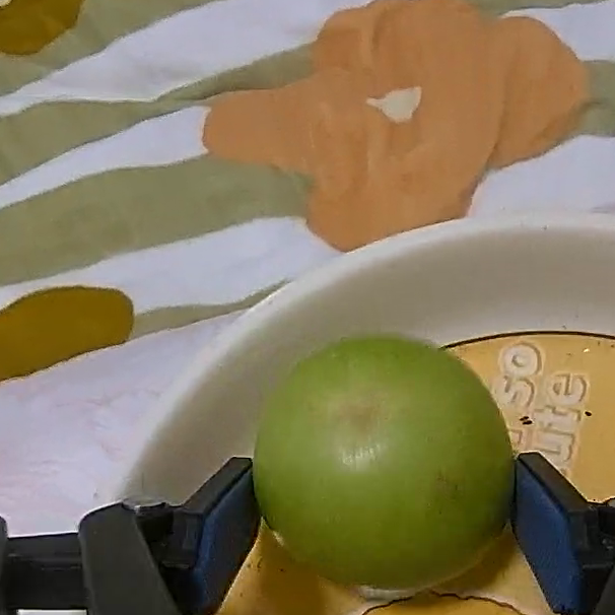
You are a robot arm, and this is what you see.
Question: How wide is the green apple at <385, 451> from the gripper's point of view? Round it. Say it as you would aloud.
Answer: five centimetres

